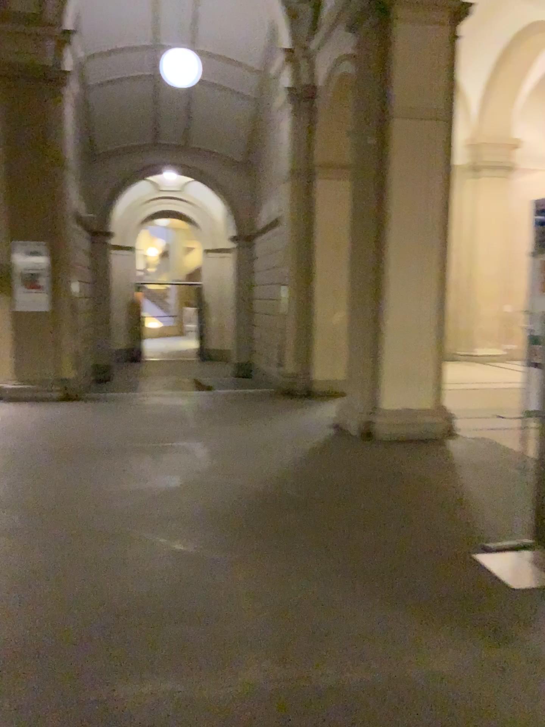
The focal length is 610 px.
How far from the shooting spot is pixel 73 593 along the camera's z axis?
283 centimetres

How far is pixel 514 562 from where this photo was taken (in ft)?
10.0

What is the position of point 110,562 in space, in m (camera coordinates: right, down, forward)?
(-0.84, 1.08, 3.15)

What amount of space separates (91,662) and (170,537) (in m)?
1.20

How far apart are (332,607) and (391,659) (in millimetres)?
427

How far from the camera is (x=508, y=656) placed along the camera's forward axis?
7.87ft

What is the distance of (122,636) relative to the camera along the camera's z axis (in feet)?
8.17

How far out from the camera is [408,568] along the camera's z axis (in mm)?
3156

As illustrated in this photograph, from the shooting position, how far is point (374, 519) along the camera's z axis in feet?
12.5

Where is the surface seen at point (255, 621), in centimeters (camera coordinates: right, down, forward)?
(-7, 115, 261)

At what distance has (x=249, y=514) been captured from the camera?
3904 millimetres

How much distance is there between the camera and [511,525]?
377 cm

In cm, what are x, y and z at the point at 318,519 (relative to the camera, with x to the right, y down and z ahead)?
(29, 103, 382)

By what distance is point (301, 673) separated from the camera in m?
2.27

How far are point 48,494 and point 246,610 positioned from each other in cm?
208
